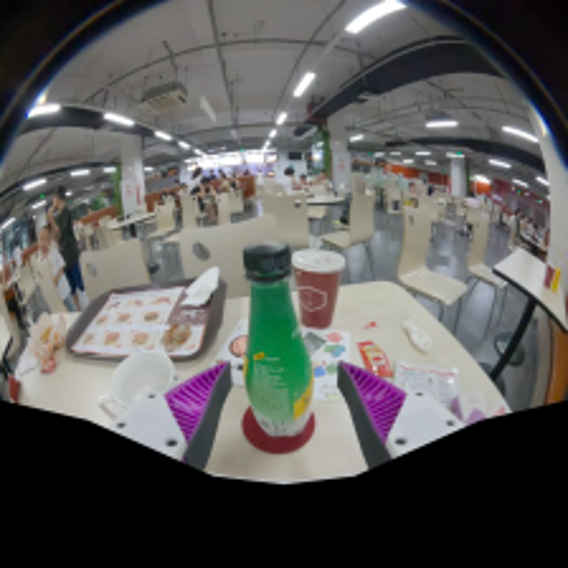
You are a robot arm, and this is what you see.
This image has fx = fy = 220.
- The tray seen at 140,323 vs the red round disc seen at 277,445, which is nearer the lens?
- the red round disc
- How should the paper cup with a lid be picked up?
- Gently and upright, without squeezing
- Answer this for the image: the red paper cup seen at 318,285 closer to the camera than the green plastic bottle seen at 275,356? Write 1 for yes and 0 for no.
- 0
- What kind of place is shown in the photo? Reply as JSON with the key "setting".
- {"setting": "indoor dining area"}
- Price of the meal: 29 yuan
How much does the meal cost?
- The meal costs 29 yuan.
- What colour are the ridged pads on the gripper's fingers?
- The ridged pads are purple.
